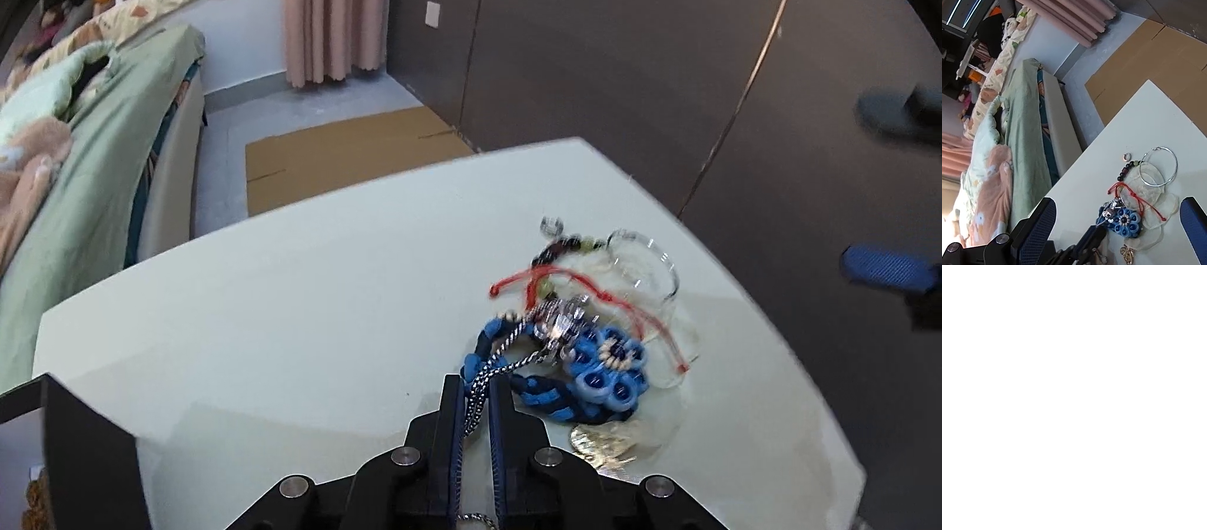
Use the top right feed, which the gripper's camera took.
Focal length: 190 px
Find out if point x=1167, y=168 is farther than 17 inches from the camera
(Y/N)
N
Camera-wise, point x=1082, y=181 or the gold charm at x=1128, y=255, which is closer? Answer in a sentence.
Comparing point x=1082, y=181 with the gold charm at x=1128, y=255, the nearer to the camera is the gold charm at x=1128, y=255.
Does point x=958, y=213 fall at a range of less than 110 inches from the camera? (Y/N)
Y
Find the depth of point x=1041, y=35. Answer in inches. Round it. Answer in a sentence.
The range from the camera to point x=1041, y=35 is 58 inches.
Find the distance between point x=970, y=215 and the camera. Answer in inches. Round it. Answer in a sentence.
The estimated depth of point x=970, y=215 from the camera is 44 inches.
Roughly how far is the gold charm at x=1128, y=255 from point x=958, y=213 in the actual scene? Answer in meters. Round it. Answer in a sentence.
distance from the gold charm at x=1128, y=255 to point x=958, y=213 is roughly 1.65 meters
